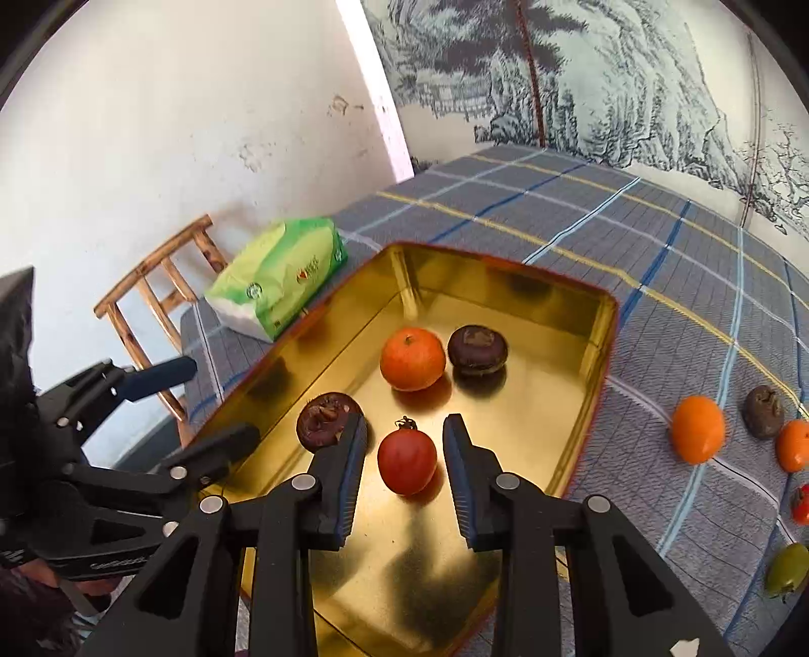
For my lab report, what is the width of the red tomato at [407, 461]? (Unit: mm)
The physical width of the red tomato at [407, 461] comes out to 33 mm.
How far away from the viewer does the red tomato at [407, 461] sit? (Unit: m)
The distance from the camera to the red tomato at [407, 461] is 0.143 m.
